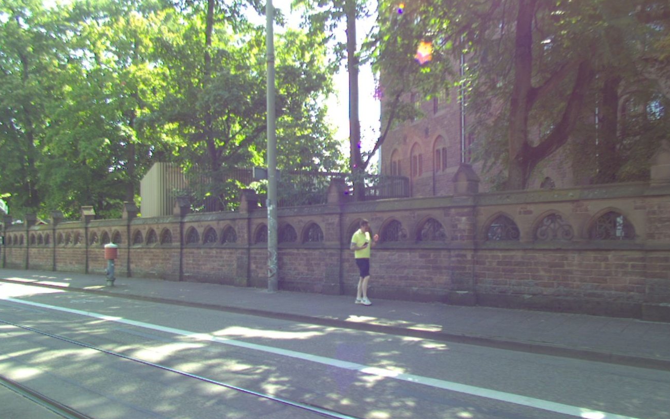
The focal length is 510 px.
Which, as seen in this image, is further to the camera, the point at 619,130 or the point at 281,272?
the point at 619,130

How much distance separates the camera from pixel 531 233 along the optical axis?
31.9 ft

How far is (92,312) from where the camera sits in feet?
35.3

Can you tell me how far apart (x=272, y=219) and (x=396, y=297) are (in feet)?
13.9

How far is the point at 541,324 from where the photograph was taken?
8196 mm

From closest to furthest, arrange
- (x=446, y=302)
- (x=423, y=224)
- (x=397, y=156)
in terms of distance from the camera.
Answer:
(x=446, y=302) < (x=423, y=224) < (x=397, y=156)

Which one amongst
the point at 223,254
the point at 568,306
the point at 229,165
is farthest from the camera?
the point at 229,165

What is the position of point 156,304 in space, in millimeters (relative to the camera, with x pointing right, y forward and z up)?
(-4435, 12541, -2292)

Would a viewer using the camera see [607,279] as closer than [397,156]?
Yes

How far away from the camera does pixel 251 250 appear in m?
14.8

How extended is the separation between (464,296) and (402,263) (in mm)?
1679

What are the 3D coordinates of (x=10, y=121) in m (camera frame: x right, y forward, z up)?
(-20.22, 31.78, 5.31)

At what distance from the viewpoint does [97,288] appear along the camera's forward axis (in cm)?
1618

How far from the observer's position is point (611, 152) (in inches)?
605

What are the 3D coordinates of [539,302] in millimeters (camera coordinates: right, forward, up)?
(3786, 9483, -1693)

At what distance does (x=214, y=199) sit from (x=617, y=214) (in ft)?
53.4

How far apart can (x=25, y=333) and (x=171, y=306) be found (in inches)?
162

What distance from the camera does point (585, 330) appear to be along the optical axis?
25.4 ft

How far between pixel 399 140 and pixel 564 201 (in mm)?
30777

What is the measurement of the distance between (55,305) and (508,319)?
10.4 meters

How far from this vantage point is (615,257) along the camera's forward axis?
8773 mm

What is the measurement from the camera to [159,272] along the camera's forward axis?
17846mm

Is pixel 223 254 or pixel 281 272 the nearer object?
pixel 281 272
